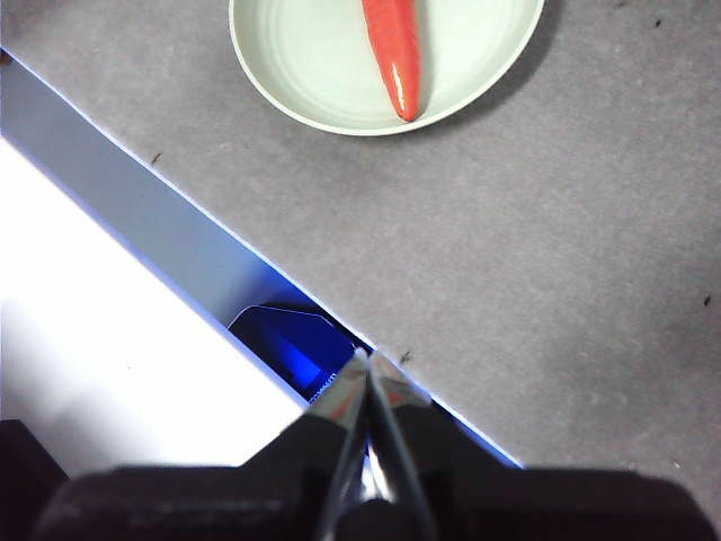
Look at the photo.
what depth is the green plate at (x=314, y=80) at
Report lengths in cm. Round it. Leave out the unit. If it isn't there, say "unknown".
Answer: 34
